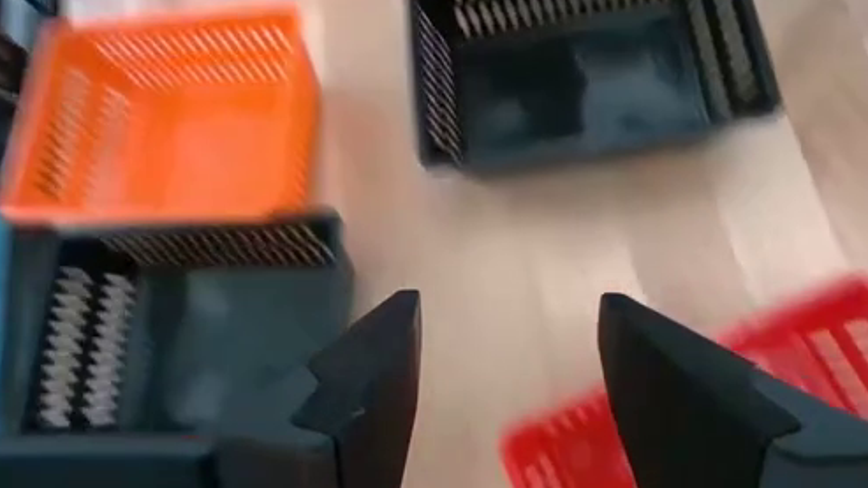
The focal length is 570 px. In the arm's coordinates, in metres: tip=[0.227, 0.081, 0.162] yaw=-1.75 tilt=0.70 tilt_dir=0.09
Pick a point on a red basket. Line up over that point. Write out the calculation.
Red basket: at (842, 362)
Going straight down, the gripper lands at: (564, 367)
Error right in the image ≈ 0.126 m
Error up in the image ≈ 0.001 m
Image right, in the arm's axes = (cos(yaw), sin(yaw)) = (cos(-1.75), sin(-1.75)) = (-0.178, -0.984)
Image up, in the arm's axes = (-sin(yaw), cos(yaw)) = (0.984, -0.178)
Move = error right × image right + error up × image up = 0.126 × (-0.178, -0.984) + 0.001 × (0.984, -0.178) = (-0.021, -0.124) m
Target = tip + move = (0.227, 0.081) + (-0.021, -0.124) = (0.206, -0.043) m
Distance to move = √((-0.021)² + (-0.124)²) = 0.126 m
Lined up before the move (within 0.02 m)? 0.126 ≥ 0.02, so no
